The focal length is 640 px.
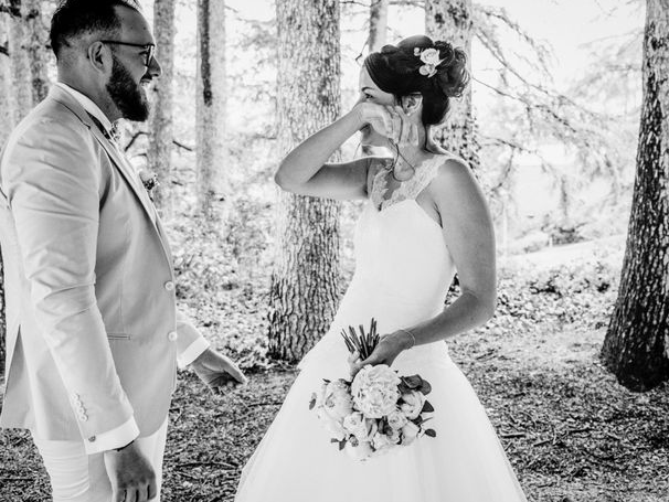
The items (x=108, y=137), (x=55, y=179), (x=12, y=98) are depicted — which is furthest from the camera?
(x=12, y=98)

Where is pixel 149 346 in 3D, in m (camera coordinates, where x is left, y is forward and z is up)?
(0.61, 2.10, -0.32)

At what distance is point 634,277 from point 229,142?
37.5ft

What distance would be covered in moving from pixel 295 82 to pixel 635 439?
426cm

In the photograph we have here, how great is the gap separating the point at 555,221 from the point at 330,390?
14334 mm

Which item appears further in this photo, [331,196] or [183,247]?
[183,247]

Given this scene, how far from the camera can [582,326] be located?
8.06 m

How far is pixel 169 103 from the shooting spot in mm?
12213

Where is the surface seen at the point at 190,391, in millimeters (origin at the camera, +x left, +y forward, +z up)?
(1359, 6012, -1323)

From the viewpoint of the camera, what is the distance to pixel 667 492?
13.5 feet

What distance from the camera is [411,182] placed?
2.58 metres

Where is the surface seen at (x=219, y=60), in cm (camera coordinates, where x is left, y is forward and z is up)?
(210, 1160, 347)

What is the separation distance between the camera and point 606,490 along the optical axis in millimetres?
4166

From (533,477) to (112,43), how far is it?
12.5 feet

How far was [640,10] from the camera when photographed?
9860 mm

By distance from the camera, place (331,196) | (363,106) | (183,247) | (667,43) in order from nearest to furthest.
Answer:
(363,106) < (331,196) < (667,43) < (183,247)

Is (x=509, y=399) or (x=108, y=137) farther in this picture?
(x=509, y=399)

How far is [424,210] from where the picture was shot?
2529mm

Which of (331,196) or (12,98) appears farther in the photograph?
(12,98)

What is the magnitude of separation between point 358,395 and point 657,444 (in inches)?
144

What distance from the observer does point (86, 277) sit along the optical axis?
5.73 ft

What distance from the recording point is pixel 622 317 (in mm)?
5704

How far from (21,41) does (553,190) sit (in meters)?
9.34
